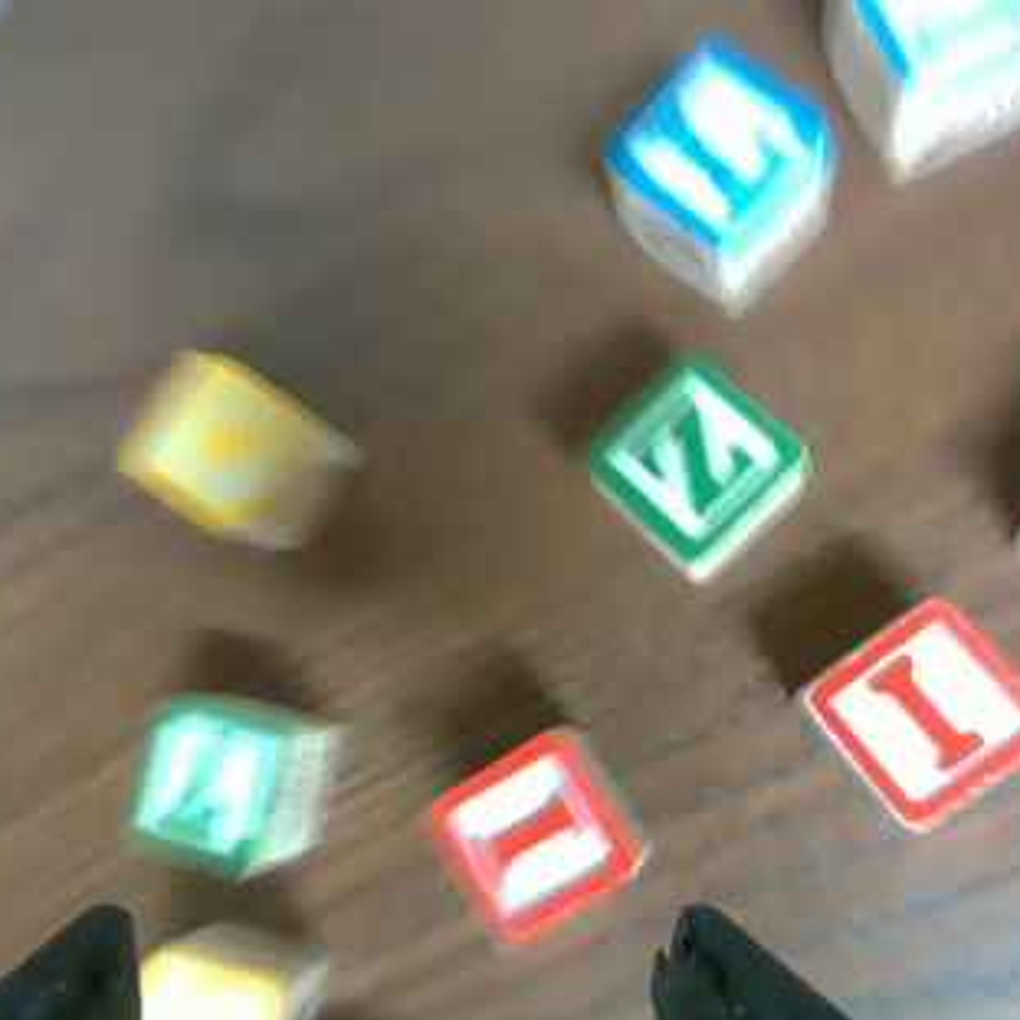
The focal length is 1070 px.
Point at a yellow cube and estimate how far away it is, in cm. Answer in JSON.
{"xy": [231, 454], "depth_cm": 22.6}
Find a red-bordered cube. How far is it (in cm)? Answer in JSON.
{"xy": [536, 837], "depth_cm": 19.8}
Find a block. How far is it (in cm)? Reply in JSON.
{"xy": [923, 706], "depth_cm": 18.2}
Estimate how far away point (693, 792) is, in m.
0.220
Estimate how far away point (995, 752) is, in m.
0.178
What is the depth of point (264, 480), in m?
0.223
